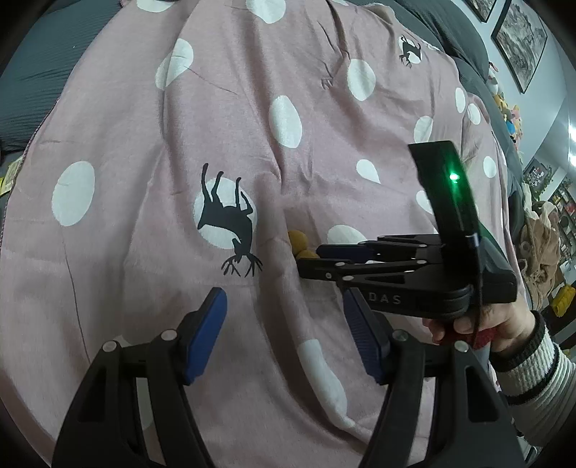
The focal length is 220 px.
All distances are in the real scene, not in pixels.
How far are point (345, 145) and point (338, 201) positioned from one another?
112mm

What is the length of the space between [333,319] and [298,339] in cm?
6.3

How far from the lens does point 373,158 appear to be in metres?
0.386

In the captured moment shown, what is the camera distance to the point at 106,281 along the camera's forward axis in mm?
127

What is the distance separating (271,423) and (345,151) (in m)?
0.380

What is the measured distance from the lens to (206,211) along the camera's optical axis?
0.187m

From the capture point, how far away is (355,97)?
291 millimetres

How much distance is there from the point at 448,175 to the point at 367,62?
0.300 metres

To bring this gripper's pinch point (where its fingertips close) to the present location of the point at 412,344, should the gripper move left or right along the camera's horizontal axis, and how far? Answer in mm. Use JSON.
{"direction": "right", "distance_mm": 48}

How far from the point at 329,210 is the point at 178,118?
223mm

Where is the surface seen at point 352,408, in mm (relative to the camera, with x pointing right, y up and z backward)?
(46, -124, -117)

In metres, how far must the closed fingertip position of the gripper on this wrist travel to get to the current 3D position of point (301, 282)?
0.082

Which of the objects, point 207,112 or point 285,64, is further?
point 285,64

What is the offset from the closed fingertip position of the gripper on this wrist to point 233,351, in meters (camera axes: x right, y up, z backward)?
(-0.040, -0.051, -0.013)

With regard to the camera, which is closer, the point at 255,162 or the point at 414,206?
the point at 255,162

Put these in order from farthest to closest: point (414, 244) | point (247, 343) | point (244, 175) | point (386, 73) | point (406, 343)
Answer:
1. point (386, 73)
2. point (244, 175)
3. point (414, 244)
4. point (247, 343)
5. point (406, 343)

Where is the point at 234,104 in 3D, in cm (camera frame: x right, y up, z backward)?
(-6.0, 14.7, -21.2)

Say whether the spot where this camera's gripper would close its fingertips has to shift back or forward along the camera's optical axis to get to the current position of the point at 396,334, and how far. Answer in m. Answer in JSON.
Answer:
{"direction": "back", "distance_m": 0.055}

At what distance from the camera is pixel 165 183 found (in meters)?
0.176

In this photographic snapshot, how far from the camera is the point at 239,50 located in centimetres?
20.2

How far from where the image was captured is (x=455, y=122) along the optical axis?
1.242 ft

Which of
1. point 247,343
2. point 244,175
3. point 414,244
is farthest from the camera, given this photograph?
point 244,175

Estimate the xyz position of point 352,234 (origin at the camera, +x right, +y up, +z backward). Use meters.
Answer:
(0.087, 0.001, -0.288)

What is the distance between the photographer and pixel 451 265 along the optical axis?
0.352 ft

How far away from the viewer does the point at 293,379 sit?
0.136 meters

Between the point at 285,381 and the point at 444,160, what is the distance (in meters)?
0.178

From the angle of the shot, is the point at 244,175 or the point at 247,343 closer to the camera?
the point at 247,343
